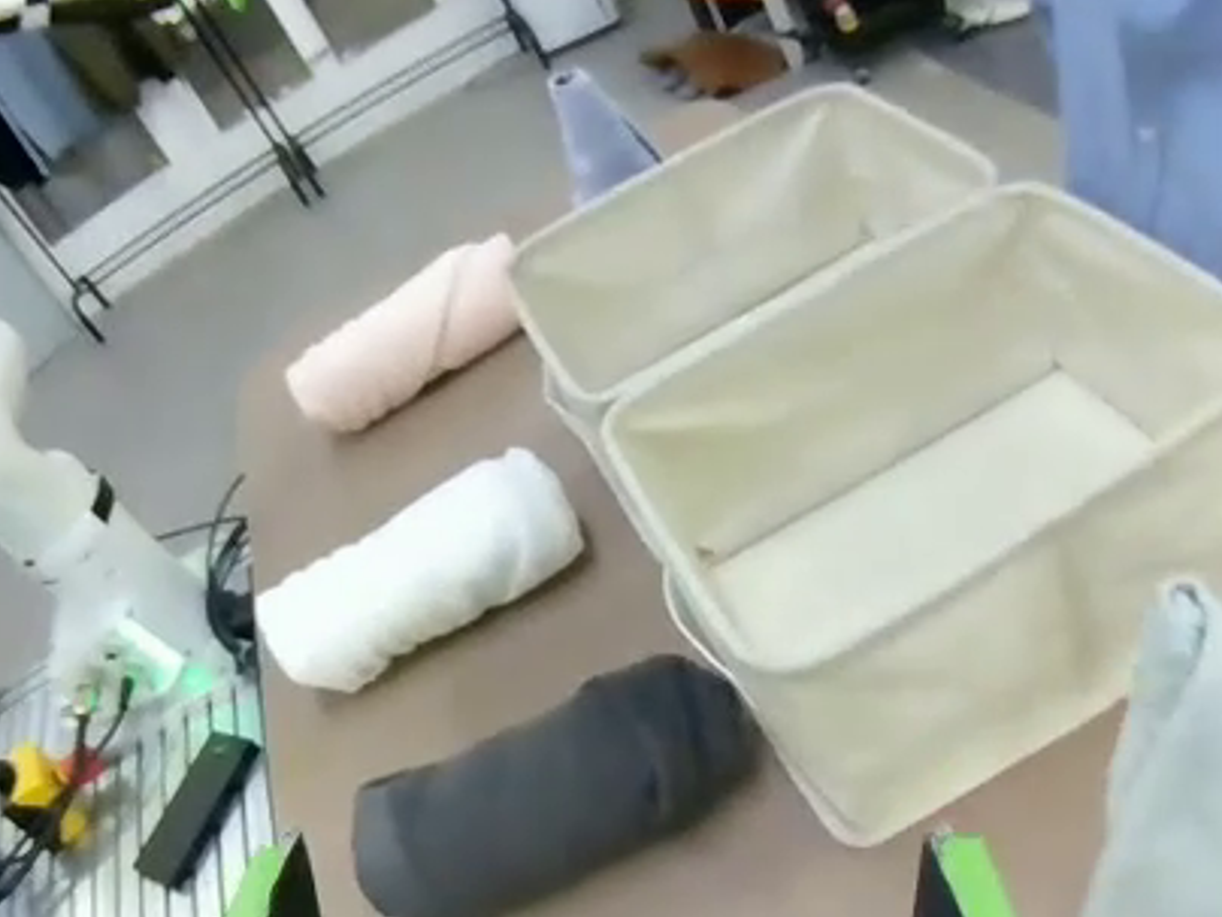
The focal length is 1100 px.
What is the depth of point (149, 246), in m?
4.353
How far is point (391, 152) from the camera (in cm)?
411.3
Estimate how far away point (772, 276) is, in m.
0.799
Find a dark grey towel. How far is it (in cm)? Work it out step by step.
Position in the image: (467, 836)
Edge pixels: (520, 727), (588, 872)
Span in pixels = √((588 − 520)² + (872 − 727)²) = 160 px
True span ≈ 8.0 cm
Depth = focal length × true span ÷ span in pixels = 1100 × 8.0 ÷ 160 = 55.0 cm
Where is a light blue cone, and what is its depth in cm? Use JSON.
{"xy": [603, 140], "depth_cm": 83.1}
